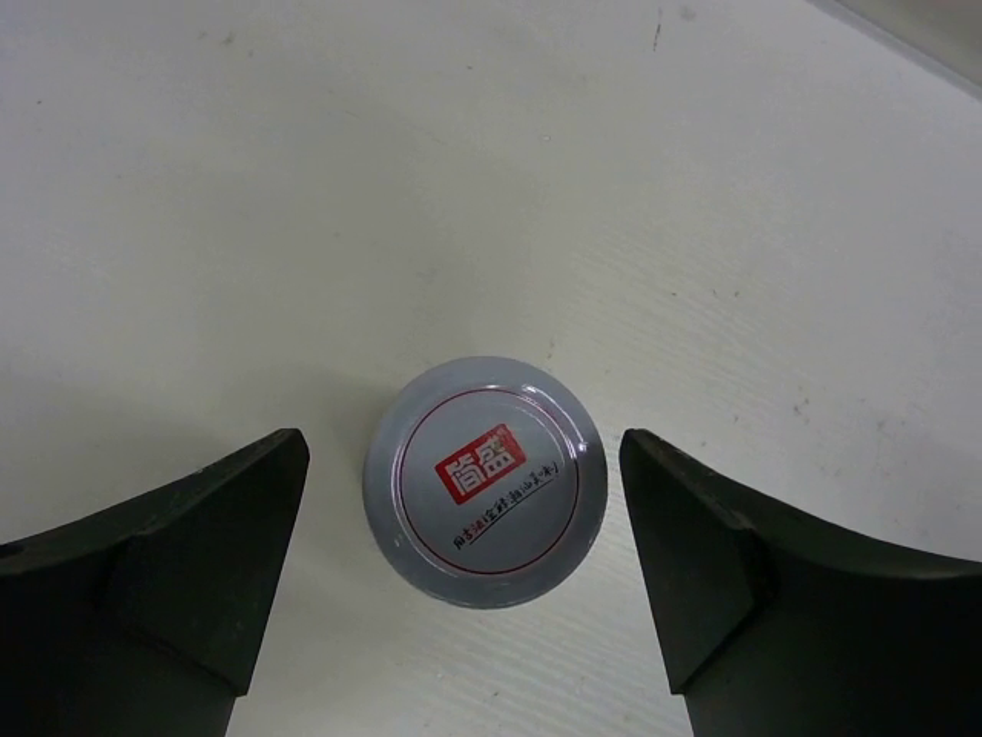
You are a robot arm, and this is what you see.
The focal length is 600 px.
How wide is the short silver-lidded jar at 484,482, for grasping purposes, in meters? Approximately 0.060 meters.
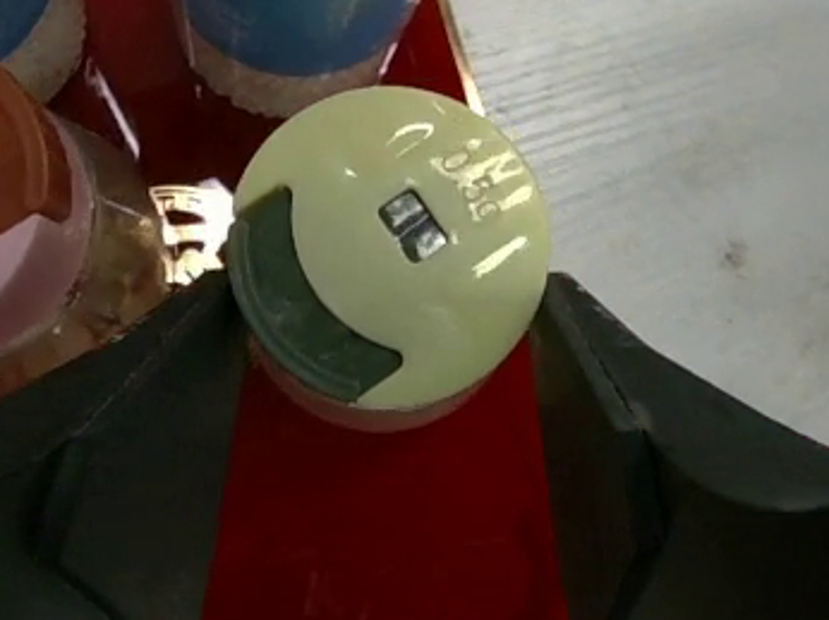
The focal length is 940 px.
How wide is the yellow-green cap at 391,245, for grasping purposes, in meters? Approximately 0.046 meters.
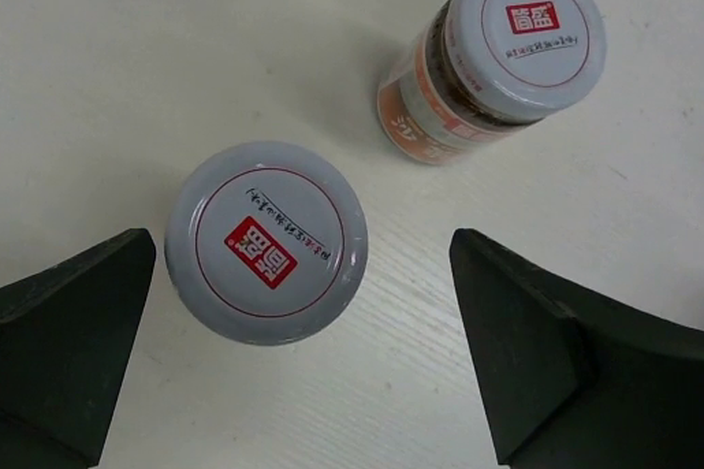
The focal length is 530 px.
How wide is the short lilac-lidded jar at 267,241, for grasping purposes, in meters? Approximately 0.060 meters.
